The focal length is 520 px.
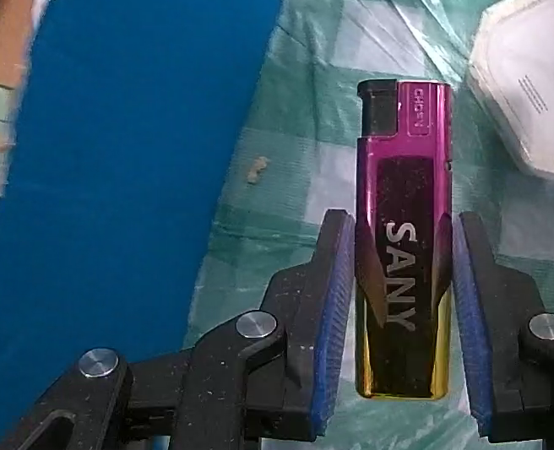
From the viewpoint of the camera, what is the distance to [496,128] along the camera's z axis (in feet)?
0.538

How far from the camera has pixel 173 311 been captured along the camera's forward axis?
19.1 cm

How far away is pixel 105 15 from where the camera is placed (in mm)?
110

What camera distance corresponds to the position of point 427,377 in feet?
0.382

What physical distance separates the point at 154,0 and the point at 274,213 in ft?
0.309

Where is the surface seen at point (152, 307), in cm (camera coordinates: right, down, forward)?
(-4.3, 2.9, 17.5)

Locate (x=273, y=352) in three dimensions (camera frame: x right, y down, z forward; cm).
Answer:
(-0.1, 2.0, 8.1)

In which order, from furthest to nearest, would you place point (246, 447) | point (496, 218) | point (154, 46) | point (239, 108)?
point (239, 108) > point (496, 218) > point (154, 46) > point (246, 447)

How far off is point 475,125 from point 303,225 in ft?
0.238

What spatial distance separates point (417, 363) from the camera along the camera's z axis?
116mm

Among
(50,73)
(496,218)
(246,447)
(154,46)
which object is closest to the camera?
(246,447)

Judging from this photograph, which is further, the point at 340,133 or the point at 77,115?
the point at 340,133

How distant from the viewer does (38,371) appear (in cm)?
12.2

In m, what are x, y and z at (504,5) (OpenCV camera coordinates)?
(0.076, -0.073, 0.152)

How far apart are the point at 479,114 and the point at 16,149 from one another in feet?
0.488

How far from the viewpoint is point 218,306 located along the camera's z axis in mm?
203

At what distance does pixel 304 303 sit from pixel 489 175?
0.111 m

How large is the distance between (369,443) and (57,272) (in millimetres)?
125

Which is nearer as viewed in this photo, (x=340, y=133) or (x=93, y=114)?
(x=93, y=114)

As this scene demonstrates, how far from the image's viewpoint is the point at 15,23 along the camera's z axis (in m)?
0.253

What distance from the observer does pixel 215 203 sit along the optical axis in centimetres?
20.1

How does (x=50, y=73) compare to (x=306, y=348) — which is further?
(x=50, y=73)
